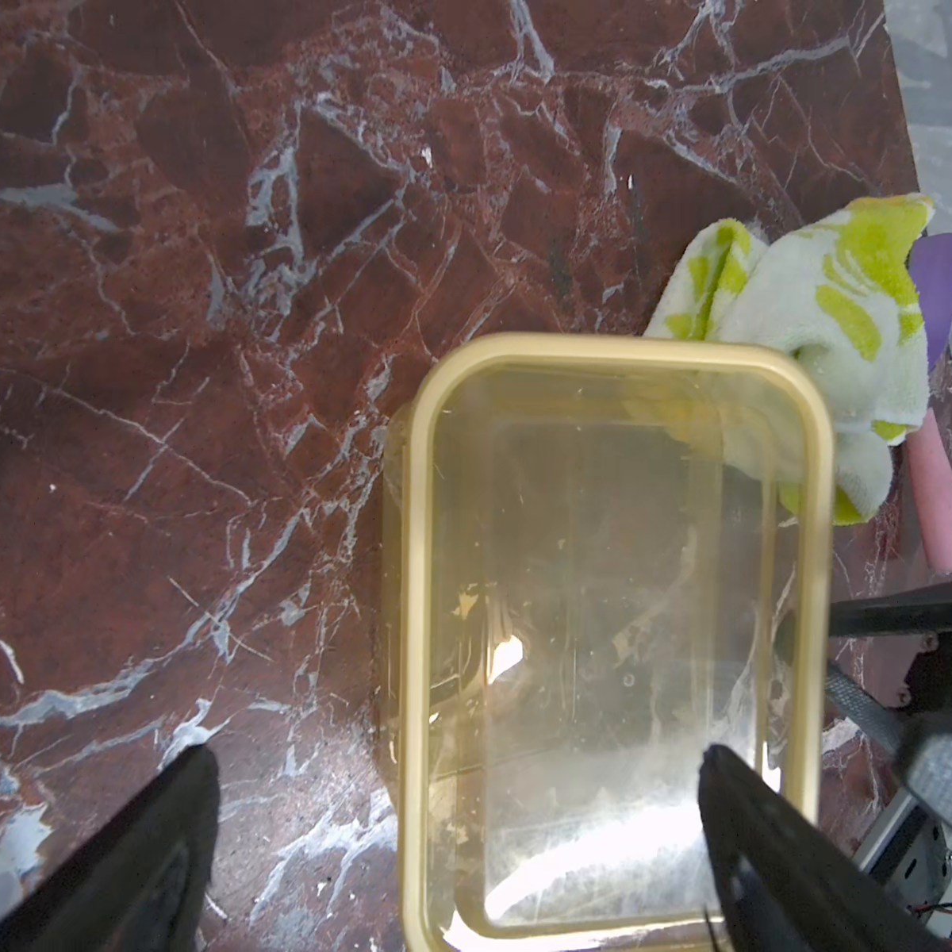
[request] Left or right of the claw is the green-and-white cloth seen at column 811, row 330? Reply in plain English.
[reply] Right, no doubt.
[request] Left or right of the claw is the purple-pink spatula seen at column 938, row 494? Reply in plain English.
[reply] Right, no doubt.
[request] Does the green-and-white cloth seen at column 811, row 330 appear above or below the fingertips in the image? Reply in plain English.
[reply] The green-and-white cloth seen at column 811, row 330 appears above the fingertips in the image.
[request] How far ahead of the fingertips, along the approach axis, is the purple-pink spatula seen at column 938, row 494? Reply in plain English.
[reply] Around 23.5 centimetres forward.
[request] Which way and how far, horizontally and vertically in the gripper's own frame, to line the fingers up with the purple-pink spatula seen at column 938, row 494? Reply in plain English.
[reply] You'd move 30.4 centimetres right and 7.7 centimetres down.
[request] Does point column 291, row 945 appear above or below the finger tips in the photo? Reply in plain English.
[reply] In the photo, point column 291, row 945 is below the finger tips.
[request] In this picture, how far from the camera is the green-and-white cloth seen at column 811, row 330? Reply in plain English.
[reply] Depth: 20.5 centimetres.
